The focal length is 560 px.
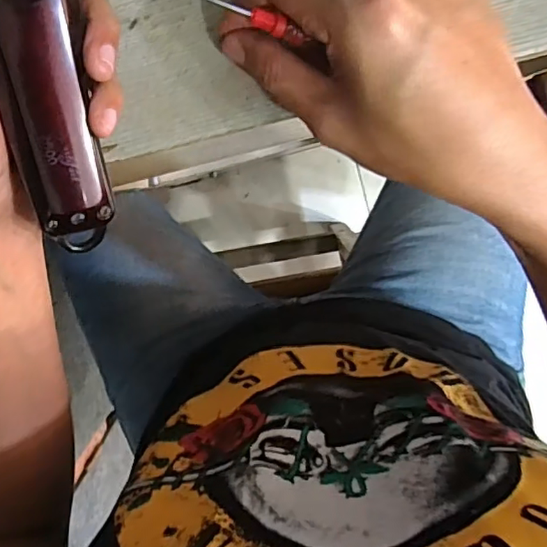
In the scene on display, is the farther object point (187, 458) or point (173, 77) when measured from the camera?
point (187, 458)

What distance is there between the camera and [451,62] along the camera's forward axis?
210mm

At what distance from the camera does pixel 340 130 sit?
0.236 m

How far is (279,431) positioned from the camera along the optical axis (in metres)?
0.333

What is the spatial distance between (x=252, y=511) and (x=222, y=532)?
2.0cm

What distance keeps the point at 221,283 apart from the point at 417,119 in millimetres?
450

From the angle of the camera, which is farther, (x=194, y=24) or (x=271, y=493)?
(x=271, y=493)

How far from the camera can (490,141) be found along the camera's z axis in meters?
0.224

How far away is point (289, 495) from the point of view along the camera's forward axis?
293 mm

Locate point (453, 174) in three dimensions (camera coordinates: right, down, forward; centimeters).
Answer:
(7.0, -4.1, 22.9)

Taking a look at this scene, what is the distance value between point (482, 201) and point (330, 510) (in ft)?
0.522

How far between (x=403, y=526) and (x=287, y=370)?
153 mm

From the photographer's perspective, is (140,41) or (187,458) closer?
(140,41)

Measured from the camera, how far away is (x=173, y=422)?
0.375 m

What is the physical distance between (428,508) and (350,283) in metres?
0.379

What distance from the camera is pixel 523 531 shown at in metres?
0.257

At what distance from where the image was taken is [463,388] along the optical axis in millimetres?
405

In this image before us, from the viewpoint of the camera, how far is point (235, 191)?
116.4 cm

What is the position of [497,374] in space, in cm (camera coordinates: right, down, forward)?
(20.5, 8.9, 57.5)

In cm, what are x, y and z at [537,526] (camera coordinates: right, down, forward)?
(10.4, 10.0, 25.9)

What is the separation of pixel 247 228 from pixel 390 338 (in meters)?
0.734

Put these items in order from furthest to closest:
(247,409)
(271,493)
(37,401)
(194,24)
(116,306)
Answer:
(116,306)
(247,409)
(37,401)
(271,493)
(194,24)

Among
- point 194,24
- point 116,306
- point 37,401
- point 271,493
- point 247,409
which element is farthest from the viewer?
point 116,306
